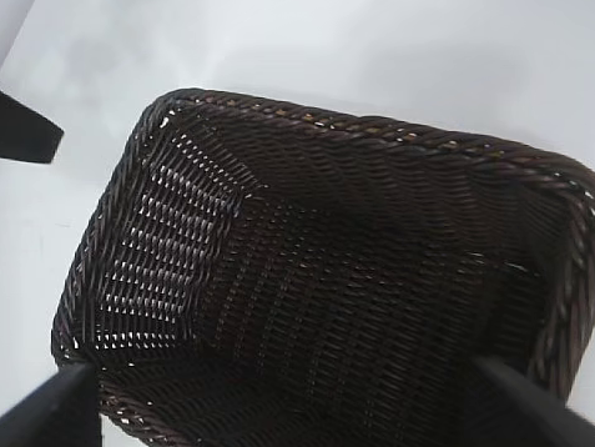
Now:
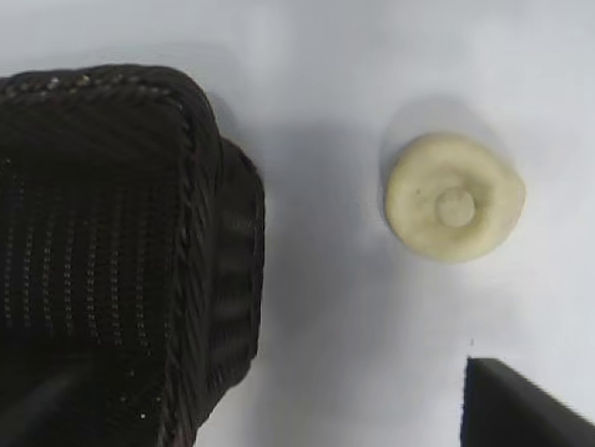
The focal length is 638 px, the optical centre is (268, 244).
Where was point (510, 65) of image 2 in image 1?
out of view
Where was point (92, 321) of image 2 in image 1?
[312, 377]
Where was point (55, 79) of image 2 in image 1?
[416, 133]
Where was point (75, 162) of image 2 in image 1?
[342, 212]
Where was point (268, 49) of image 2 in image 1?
out of view
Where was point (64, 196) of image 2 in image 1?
[315, 240]
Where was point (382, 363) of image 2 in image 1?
out of view
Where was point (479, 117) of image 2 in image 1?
out of view
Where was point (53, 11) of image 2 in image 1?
[354, 60]
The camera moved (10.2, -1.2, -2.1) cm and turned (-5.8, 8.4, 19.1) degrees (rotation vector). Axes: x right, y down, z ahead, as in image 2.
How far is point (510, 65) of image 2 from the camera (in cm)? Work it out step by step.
Match in image 1: out of view, so can't triangulate
Depth ≈ 31.4 cm
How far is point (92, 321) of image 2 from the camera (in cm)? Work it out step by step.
Match in image 1: (312, 377)
Lens distortion: small
Without the rotation = (312, 377) rotated by (5.8, -8.4, -19.1) degrees = (250, 306)
Disparity in x = 250 - 92 = 158 px
Pixels from centre = 250 - 268 = -18 px
Depth = (focal length × move right - pixels from centre × move ahead) / disparity = (638 × 10.2 - (-18) × (-2.1)) / 158 = (6507.6 - 37.8) / 158 = 6469.8 / 158 = 40.9 cm
